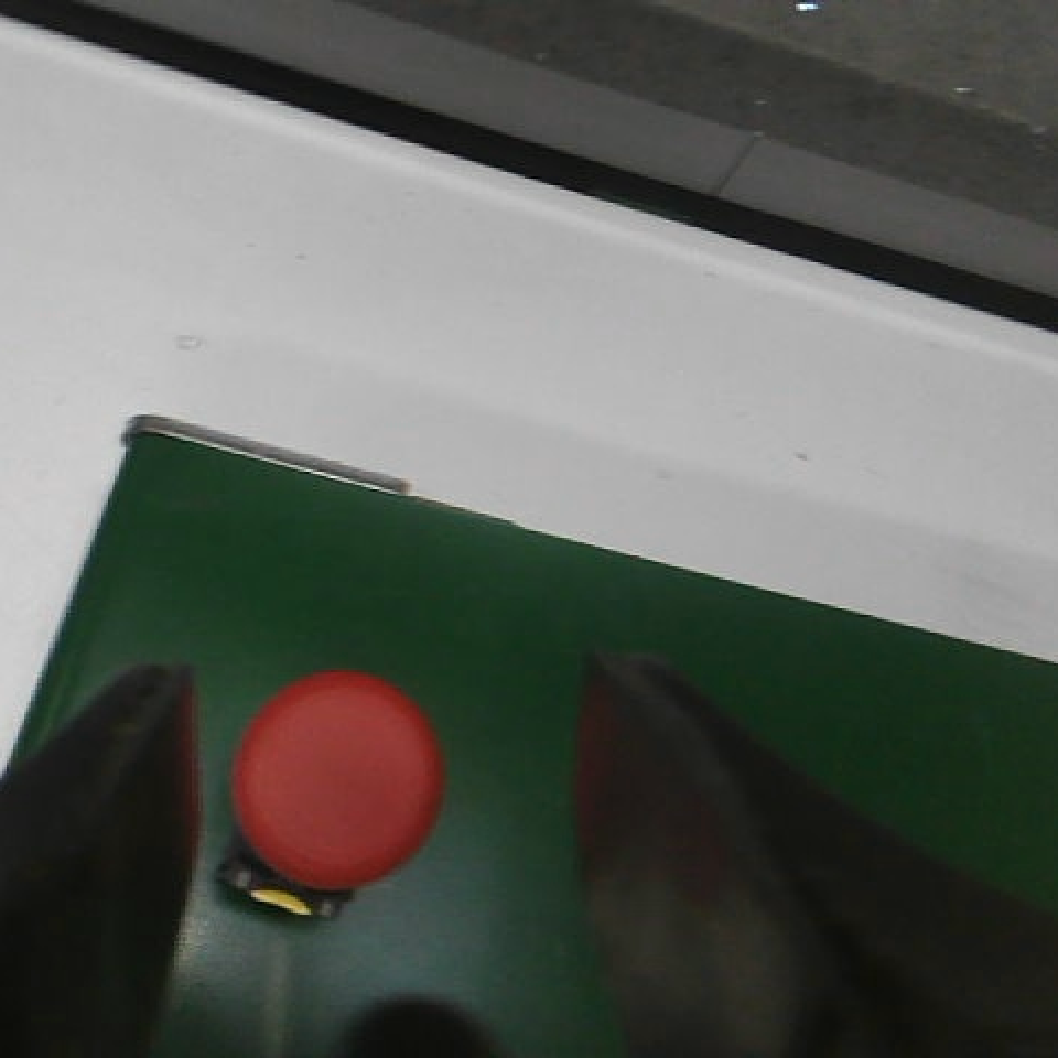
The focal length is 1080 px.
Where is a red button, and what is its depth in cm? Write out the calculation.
Location: (336, 776)
Edge pixels: (264, 707), (411, 854)
Apparent size = √((411 - 264)² + (854 - 707)²) = 208 px
True size ≈ 4.2 cm
Distance = focal length · true size / apparent size = 1080 · 4.2 / 208 = 21.8 cm
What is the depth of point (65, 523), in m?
0.345
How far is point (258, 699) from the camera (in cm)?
26.9
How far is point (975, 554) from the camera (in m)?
0.401
